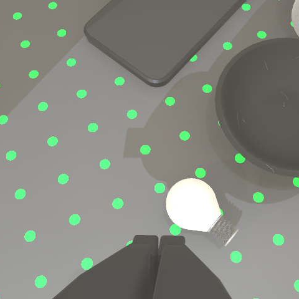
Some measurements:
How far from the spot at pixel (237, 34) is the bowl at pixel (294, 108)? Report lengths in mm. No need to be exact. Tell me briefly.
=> About 67 mm apart.
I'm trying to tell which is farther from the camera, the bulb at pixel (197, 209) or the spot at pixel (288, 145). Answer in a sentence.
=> The spot at pixel (288, 145) is deeper.
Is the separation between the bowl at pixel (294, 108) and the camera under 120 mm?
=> No.
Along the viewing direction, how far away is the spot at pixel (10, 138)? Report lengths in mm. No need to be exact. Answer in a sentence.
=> That's 234 mm.
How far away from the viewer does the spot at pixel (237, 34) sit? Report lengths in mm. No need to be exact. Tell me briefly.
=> Somewhere near 250 mm.
